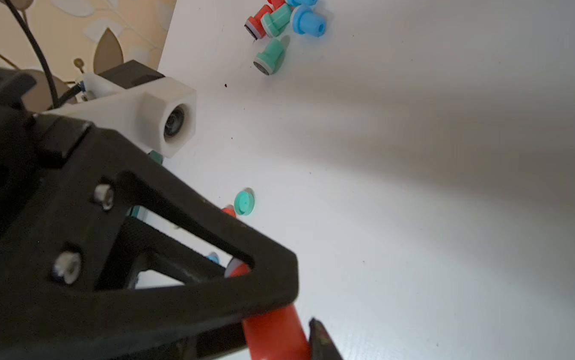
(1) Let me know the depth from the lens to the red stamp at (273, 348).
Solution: 90mm.
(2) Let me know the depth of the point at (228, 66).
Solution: 404mm.
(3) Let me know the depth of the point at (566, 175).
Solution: 176mm.
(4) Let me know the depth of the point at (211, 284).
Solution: 87mm.
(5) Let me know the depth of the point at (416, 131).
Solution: 228mm.
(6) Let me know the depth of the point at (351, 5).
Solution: 289mm.
